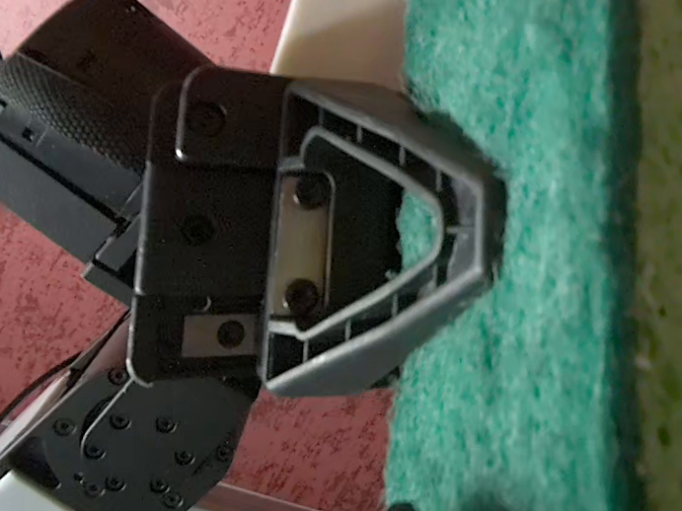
<question>Is it the point at <83, 158> or the point at <614, 237> that's farther from the camera?</question>
<answer>My answer is the point at <83, 158>.</answer>
<question>Please tell me the depth of the point at <317, 345> as seen from the camera. Answer in meters.</question>
<answer>Maybe 0.149 metres.</answer>
<question>How far into the scene is the point at <350, 202>, counting from the camera in meters?</question>
<answer>0.153 metres, roughly.</answer>
<question>Which one is deeper in the image, the point at <65, 497> or the point at <253, 463>?</question>
<answer>That would be the point at <253, 463>.</answer>
<question>How far into the scene is the point at <199, 314>, counting from the camera in meters?</question>
<answer>Looks like 0.175 metres.</answer>
